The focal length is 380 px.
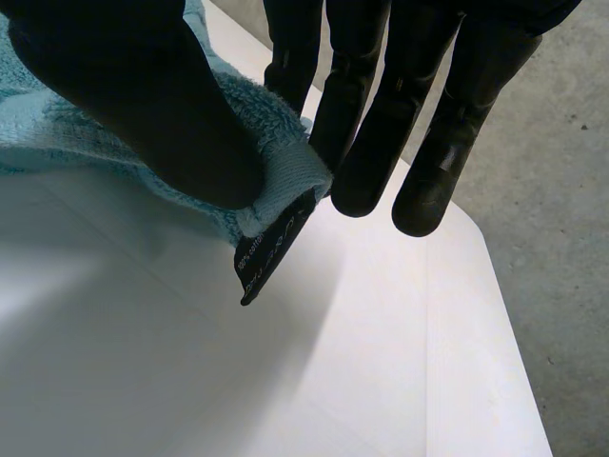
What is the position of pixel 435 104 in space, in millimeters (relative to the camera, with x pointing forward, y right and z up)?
(601, 216, 195)

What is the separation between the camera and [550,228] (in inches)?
24.69

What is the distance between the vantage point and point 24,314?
0.383 ft

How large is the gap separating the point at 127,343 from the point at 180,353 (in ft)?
0.06

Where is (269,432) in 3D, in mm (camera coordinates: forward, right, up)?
(143, -12, -80)

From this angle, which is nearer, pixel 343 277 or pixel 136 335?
pixel 136 335

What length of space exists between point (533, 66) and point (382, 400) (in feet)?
1.85

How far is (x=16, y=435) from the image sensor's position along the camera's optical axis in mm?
98

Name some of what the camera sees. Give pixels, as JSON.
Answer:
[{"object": "black label", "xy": [271, 248]}]

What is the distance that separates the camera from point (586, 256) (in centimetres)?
62.7

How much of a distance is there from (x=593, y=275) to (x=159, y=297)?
74.1 cm

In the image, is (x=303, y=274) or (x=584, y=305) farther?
(x=584, y=305)

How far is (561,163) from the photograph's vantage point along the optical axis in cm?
58.4

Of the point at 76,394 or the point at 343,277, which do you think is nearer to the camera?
the point at 76,394

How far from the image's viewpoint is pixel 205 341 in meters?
0.15

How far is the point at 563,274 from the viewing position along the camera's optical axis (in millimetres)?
650

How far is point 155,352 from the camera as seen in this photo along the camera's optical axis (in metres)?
0.14

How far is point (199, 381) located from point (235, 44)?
1.771 feet
